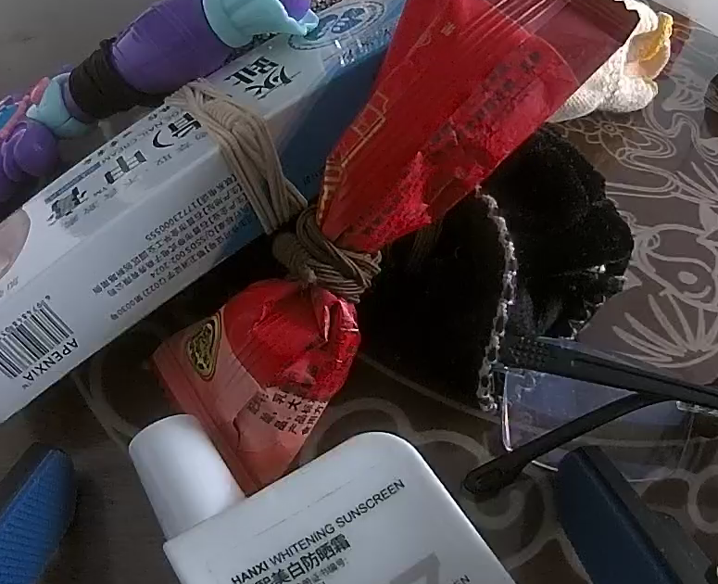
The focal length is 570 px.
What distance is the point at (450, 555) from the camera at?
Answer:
The depth is 8.7 centimeters.
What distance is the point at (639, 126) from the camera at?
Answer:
The depth is 22.7 centimeters.
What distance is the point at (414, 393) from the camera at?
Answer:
The depth is 14.3 centimeters.
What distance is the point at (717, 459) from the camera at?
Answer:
The depth is 14.0 centimeters.
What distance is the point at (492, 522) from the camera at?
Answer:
The depth is 12.6 centimeters.
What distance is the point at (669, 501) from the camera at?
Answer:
The depth is 13.3 centimeters.
